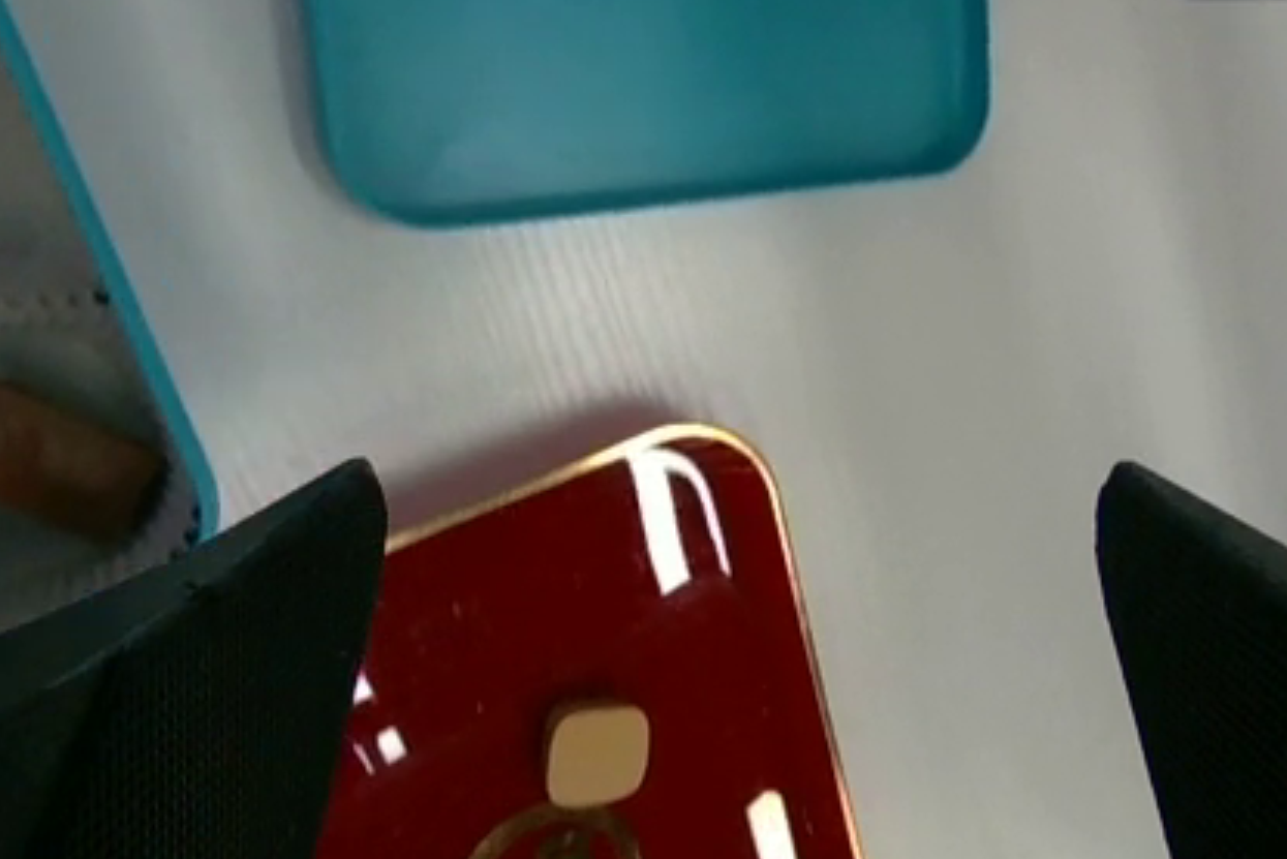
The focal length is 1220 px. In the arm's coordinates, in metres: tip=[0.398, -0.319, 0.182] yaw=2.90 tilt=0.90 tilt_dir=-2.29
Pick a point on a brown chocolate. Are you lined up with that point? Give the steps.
Brown chocolate: at (13, 451)
Spot straight below the gripper: (399, 364)
Error right in the image ≈ -0.079 m
Error up in the image ≈ -0.010 m
Image right, in the arm's axes = (cos(yaw), sin(yaw)) = (cos(2.90), sin(2.90)) = (-0.971, 0.239)
Image up, in the arm's axes = (-sin(yaw), cos(yaw)) = (-0.239, -0.971)
Move = error right × image right + error up × image up = -0.079 × (-0.971, 0.239) + (-0.010) × (-0.239, -0.971) = (0.079, -0.009) m
Goal = tip + move = (0.398, -0.319) + (0.079, -0.009) = (0.477, -0.328) m
Distance to move = √(0.079² + (-0.009)²) = 0.080 m
Lined up (within 0.02 m)? 0.080 ≥ 0.02, so no
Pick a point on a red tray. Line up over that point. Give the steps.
Red tray: at (634, 575)
Spot straight below the gripper: (399, 364)
Error right in the image ≈ 0.061 m
Error up in the image ≈ -0.060 m
Image right, in the arm's axes = (cos(yaw), sin(yaw)) = (cos(2.90), sin(2.90)) = (-0.971, 0.239)
Image up, in the arm's axes = (-sin(yaw), cos(yaw)) = (-0.239, -0.971)
Move = error right × image right + error up × image up = 0.061 × (-0.971, 0.239) + (-0.060) × (-0.239, -0.971) = (-0.045, 0.073) m
Goal = tip + move = (0.398, -0.319) + (-0.045, 0.073) = (0.353, -0.246) m
Distance to move = √((-0.045)² + 0.073²) = 0.086 m
Lined up already (within 0.02 m)? 0.086 ≥ 0.02, so no
